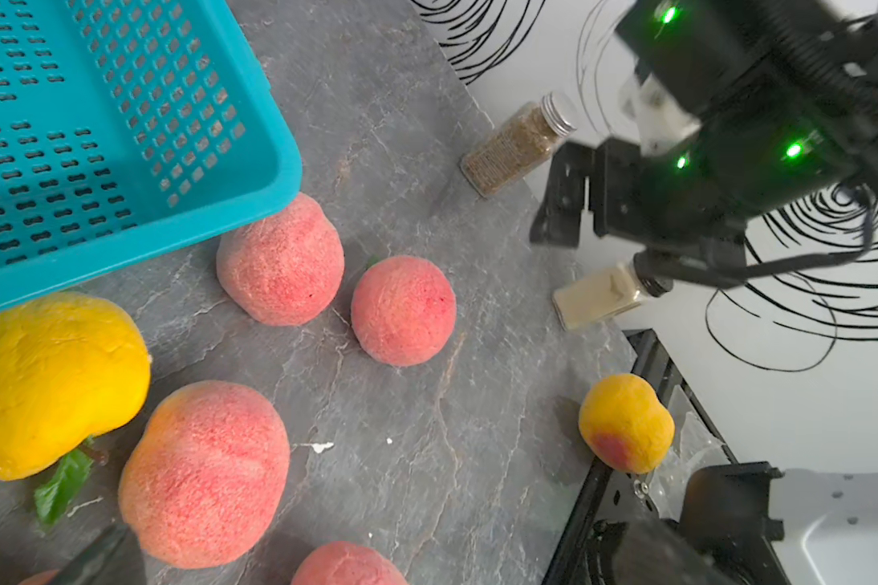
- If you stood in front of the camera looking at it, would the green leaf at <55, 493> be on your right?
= yes
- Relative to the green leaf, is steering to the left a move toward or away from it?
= toward
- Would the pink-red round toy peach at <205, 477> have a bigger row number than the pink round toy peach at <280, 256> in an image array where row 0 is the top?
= yes
